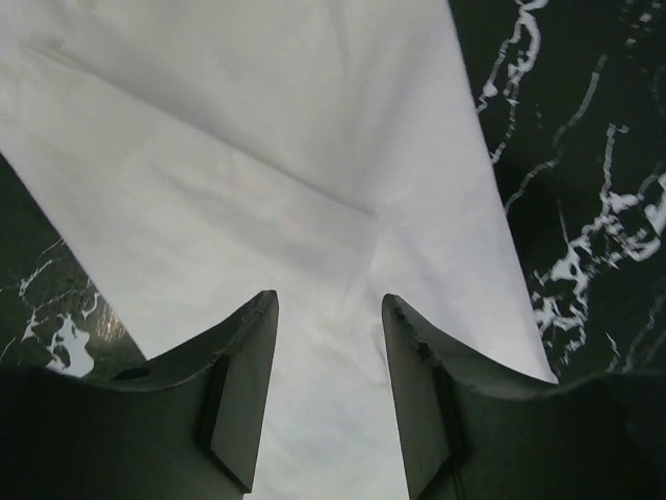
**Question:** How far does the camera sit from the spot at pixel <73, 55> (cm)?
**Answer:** ~18.7 centimetres.

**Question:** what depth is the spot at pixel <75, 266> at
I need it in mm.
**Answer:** ~216 millimetres.

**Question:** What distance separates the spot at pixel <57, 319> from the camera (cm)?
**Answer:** ~22.2 centimetres.

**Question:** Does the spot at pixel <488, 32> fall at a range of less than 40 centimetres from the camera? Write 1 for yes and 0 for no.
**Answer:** 1

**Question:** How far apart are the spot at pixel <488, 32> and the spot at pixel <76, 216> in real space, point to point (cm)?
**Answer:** ~23.4 centimetres.

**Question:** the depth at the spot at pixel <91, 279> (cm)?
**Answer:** ~21.9 centimetres.

